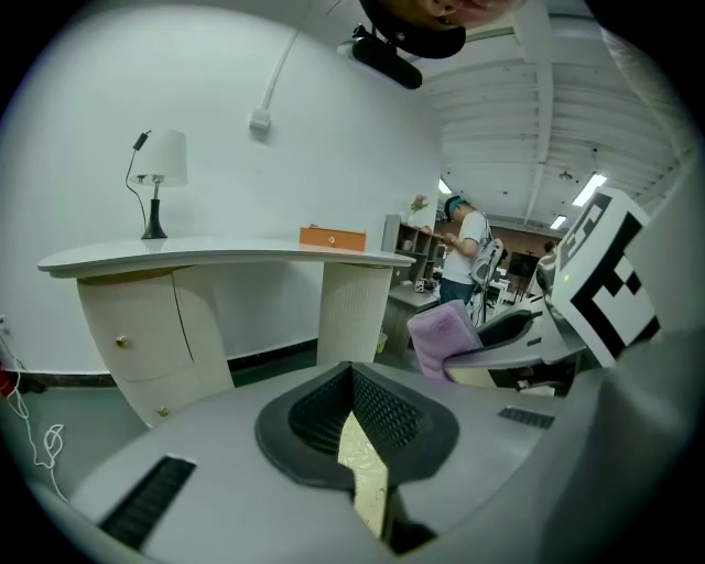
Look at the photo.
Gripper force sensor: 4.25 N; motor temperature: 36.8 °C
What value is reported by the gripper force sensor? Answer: The gripper force sensor reports 4.25 N.
Estimate, in the real 3D scene, the distance from point column 340, row 245 to the curved white worktop at column 219, row 259. No need to be exact. Answer: 39 cm
Checking: how far is point column 218, row 165 from my camera right now? No need to be exact. Answer: 54 cm
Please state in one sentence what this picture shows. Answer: The picture shows a wide-angle view from a gripper in an indoor room, facing a white desk placed against a white wall.
Distance to the curved white worktop at column 219, row 259 exceeds distance to point column 359, row 379 by how much? No need to be exact. Answer: 16 cm
the depth at the orange box at column 332, row 238? No need to be exact. Answer: 57 cm
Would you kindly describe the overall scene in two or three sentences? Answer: The view is a fisheye image of an indoor workspace, with the grey and black parts of a gripper in the foreground. A pale desk stands against a plain white wall, and a person in a white top stands farther back near some shelving. Bright ceiling lights are visible in the background.
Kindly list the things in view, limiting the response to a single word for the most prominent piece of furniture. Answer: Desk
